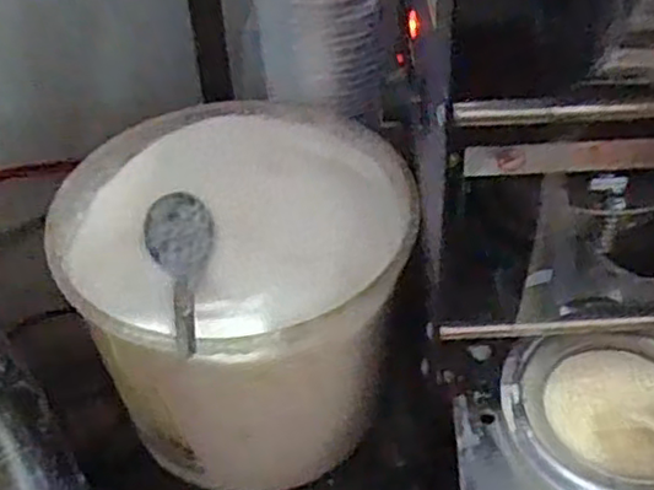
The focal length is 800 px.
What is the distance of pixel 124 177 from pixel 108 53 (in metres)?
0.329

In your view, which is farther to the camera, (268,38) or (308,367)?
(268,38)

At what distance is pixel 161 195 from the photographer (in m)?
0.514

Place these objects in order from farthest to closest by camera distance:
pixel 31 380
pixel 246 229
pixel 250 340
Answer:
1. pixel 31 380
2. pixel 246 229
3. pixel 250 340

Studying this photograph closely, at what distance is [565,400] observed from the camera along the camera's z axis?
414mm

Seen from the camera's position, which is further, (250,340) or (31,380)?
(31,380)

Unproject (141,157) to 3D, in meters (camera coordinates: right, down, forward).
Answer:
(-0.122, -0.057, 0.527)

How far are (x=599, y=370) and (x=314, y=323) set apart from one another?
15.5cm

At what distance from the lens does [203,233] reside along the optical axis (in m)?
0.497

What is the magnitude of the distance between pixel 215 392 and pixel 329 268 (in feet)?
0.316

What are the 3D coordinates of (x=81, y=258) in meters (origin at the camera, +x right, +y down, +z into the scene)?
(-0.144, 0.008, 0.472)

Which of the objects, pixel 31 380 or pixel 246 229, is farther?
pixel 31 380

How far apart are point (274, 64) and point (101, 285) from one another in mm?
195

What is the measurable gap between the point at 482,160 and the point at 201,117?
0.221 meters

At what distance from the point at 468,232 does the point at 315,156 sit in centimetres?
14.9

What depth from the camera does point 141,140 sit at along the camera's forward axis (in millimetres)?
533

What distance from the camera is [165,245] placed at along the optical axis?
0.493 m

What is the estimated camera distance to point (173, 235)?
19.58 inches

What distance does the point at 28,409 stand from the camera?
854mm

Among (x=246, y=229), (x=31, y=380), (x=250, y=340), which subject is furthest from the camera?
(x=31, y=380)

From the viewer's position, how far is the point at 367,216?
48.6cm

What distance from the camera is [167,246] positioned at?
0.493 meters

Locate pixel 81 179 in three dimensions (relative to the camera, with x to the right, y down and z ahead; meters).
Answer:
(-0.154, -0.041, 0.503)
